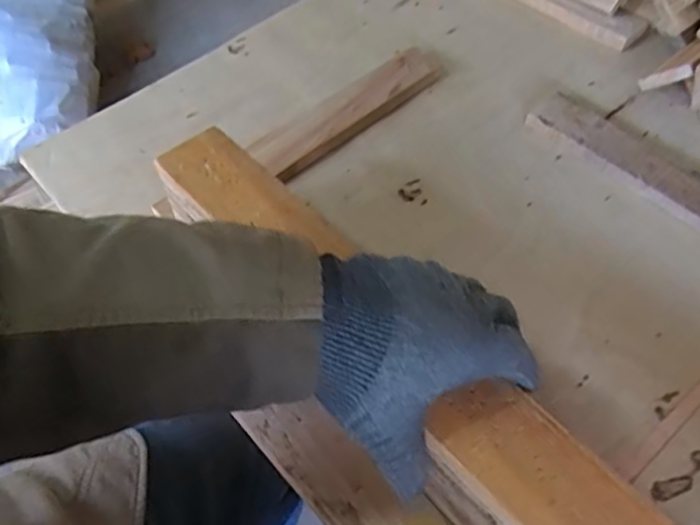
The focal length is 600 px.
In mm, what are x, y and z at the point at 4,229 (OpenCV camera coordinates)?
(-148, -14, 257)

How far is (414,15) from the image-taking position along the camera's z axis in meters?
0.74

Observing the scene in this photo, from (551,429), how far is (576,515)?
45 mm

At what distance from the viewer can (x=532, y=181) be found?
0.59 metres

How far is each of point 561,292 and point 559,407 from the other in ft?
0.35

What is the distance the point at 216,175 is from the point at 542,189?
31.7cm

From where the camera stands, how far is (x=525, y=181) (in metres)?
0.59

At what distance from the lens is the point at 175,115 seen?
2.157 ft

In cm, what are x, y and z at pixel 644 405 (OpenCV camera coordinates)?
(22.8, 11.1, 46.6)

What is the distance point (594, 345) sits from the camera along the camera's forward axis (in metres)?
0.49

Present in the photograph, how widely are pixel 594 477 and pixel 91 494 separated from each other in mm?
357

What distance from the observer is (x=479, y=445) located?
0.33 m

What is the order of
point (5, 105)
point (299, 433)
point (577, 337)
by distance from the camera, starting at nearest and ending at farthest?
point (299, 433), point (577, 337), point (5, 105)

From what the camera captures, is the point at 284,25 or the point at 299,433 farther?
the point at 284,25

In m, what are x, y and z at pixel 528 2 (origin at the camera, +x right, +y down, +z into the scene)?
(0.219, -0.319, 0.739)

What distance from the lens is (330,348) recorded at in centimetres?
28.5

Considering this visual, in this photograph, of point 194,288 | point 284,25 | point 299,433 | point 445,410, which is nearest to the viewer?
point 194,288

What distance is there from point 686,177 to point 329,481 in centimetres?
42.7

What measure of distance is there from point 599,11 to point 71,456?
714 millimetres

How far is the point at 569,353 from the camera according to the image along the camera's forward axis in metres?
0.49

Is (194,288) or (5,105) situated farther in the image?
(5,105)

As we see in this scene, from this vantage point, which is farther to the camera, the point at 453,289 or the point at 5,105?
the point at 5,105

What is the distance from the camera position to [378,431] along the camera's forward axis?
0.31 metres
